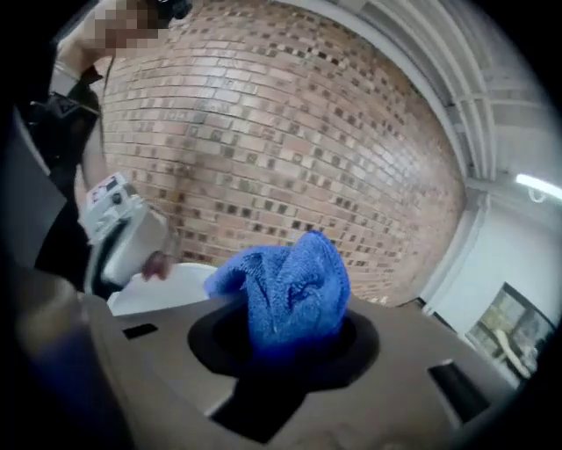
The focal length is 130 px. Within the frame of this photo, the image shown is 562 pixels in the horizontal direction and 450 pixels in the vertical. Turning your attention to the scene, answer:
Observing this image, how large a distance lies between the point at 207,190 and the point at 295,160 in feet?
1.396

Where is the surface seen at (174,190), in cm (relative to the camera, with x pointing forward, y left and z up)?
(51.4, 50.7, 15.9)

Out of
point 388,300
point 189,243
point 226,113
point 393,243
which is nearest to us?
point 226,113

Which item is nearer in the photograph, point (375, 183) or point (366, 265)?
point (375, 183)

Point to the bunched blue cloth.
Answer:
[290, 291]

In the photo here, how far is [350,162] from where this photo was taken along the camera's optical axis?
24.27 inches

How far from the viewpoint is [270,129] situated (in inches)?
19.88

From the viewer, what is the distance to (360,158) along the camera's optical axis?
2.024 feet

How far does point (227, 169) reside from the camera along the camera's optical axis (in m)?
0.535

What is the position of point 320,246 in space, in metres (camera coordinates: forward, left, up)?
(0.076, -0.023, -0.014)

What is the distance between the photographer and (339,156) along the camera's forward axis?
596mm

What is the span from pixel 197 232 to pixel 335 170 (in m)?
0.774

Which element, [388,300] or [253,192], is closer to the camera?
[253,192]

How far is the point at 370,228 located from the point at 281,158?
73.1 centimetres

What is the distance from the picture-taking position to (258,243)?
27.10 inches

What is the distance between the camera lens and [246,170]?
551 mm

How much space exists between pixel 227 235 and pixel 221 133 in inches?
18.79

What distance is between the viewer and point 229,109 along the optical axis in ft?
1.446
